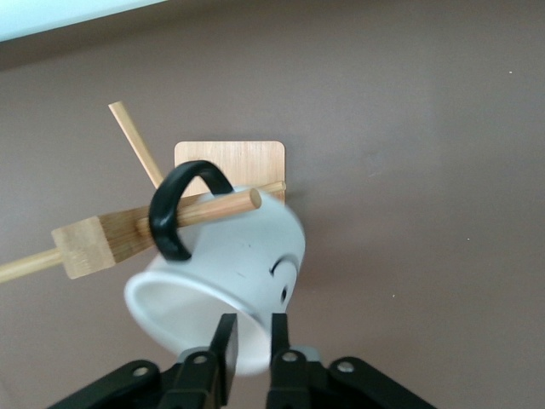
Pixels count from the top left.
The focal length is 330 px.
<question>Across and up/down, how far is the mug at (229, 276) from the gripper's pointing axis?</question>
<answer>0.014 m to the left, 0.025 m up</answer>
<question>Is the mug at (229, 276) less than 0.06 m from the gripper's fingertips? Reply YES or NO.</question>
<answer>YES</answer>
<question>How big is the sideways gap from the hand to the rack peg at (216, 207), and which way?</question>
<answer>0.018 m to the left</answer>
